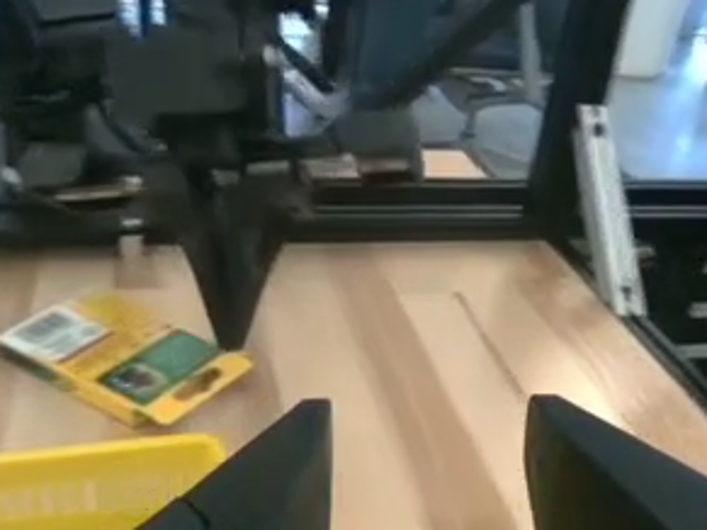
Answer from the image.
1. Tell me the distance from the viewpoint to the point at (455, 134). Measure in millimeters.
3017 millimeters
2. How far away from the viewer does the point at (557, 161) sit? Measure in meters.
0.579 meters
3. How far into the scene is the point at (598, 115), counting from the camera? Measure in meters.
0.562 meters
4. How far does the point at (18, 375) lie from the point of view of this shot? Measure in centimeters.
40.6 centimeters
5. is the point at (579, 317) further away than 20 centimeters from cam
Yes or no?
yes
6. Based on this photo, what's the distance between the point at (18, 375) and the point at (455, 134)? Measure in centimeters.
272.8 centimeters
